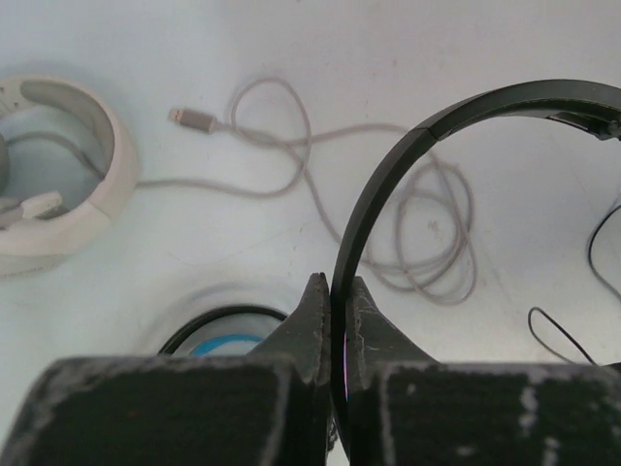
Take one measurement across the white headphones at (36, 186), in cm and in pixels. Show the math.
Physical size ≈ 19.2 cm
Endpoints: (36, 77), (36, 273)
Size in pixels = 273 - 77 = 196 px
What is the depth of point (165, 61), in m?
0.46
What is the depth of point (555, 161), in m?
0.45
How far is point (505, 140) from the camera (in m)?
0.45
